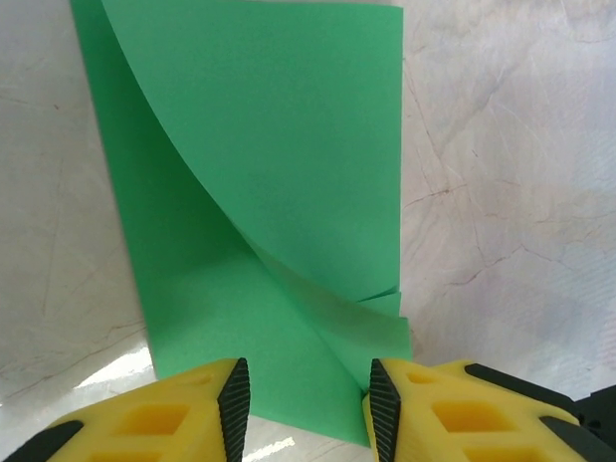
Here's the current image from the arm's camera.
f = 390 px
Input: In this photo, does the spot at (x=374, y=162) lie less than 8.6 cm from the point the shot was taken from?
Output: no
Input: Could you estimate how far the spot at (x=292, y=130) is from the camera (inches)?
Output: 4.5
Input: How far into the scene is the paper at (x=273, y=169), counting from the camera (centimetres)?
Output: 11.4
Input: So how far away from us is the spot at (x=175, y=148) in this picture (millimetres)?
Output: 96
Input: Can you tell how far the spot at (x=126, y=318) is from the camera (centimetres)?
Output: 9.8
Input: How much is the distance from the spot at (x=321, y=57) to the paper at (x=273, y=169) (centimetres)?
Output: 3.6
